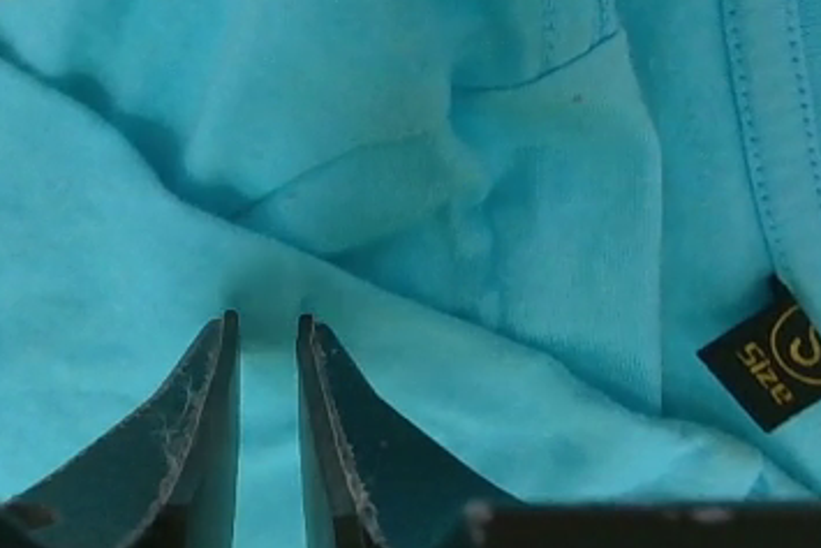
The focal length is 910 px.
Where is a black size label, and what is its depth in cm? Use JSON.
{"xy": [778, 366], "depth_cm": 13.9}
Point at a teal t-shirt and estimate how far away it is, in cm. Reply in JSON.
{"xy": [479, 47], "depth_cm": 13.5}
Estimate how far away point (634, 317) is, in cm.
14.0
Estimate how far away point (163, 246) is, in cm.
15.6
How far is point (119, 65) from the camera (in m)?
0.15
